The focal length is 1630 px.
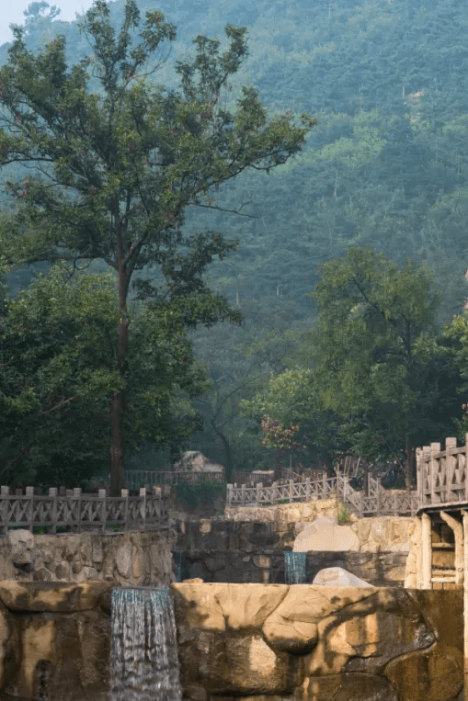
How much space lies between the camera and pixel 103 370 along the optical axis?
4599cm

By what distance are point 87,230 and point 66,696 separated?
23262mm

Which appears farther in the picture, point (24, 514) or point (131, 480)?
point (131, 480)

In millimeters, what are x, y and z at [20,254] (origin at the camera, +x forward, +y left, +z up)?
(48730, 6399, 2897)

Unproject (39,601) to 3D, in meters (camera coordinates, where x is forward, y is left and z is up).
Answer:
(29.01, 3.45, -4.46)

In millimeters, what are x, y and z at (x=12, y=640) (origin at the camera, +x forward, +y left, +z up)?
(28714, 3899, -5108)

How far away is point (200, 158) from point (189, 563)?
12.2 metres

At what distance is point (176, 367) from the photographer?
48403 mm

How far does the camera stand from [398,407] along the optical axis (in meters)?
66.8

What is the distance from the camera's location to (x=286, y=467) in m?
77.3

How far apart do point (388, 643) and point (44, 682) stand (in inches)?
242

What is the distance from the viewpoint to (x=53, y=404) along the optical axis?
1847 inches

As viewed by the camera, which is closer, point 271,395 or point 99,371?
point 99,371

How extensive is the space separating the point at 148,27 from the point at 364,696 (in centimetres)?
2955

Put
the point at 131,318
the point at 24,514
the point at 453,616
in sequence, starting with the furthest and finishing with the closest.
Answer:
the point at 131,318 > the point at 24,514 > the point at 453,616

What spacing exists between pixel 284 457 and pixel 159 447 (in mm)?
26433

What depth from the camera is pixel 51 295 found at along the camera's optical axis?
47.8m

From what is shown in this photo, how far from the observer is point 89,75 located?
49.7 meters

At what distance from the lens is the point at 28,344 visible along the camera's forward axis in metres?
47.1

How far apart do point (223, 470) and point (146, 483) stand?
7.95 m

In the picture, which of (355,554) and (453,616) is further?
(355,554)

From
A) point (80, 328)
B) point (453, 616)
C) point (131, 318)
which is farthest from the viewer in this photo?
point (131, 318)

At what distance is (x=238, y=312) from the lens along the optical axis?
163ft
